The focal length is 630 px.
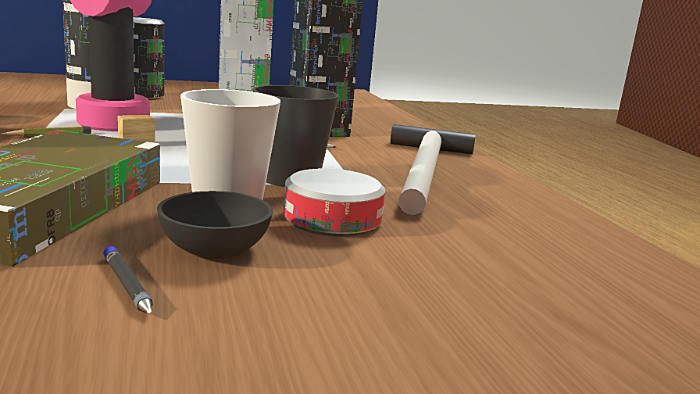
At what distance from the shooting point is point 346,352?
1.119 feet

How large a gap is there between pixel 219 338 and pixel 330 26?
1.803 ft

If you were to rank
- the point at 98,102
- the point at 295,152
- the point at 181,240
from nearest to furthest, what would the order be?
the point at 181,240
the point at 295,152
the point at 98,102

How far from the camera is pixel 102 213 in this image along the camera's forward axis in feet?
1.641

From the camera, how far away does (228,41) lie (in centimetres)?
77.6

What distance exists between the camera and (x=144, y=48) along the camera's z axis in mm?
960

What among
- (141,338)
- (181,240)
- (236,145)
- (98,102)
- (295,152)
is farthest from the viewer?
(98,102)

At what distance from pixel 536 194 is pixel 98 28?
0.544 meters

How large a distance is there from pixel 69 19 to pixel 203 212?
51.3 centimetres

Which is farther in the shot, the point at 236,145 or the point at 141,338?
the point at 236,145

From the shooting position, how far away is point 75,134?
1.918ft

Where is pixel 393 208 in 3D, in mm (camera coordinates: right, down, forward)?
(41, 11, 586)

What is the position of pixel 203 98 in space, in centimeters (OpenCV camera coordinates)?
(-12.5, -8.3, 53.3)

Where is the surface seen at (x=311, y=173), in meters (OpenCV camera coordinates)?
(-0.034, -0.020, 0.544)

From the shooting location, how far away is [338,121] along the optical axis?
2.793 ft

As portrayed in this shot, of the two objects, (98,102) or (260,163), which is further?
(98,102)

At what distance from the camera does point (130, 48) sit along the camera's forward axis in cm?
77.4

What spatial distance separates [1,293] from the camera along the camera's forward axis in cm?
36.9

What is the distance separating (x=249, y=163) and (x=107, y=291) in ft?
0.521

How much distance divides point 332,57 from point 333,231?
0.383 metres

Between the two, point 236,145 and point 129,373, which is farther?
point 236,145

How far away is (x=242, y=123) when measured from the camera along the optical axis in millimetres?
481

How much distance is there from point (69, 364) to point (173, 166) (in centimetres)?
36.2
